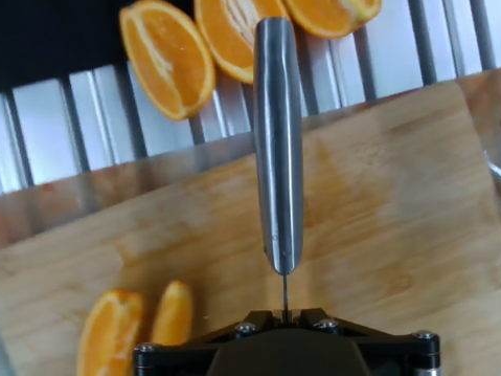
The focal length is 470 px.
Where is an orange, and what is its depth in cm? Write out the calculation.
Location: (164, 42)
Endpoints: (136, 72), (203, 39)
Size in pixels = sqrt((203 - 136)^2 + (72 - 39)^2) = 75 px
Real size ≈ 4.8 cm
Depth = focal length * real size / size in pixels = 470 * 4.8 / 75 = 30.1 cm
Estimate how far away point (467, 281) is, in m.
0.31
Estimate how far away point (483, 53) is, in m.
0.32
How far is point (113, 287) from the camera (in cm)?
31.0
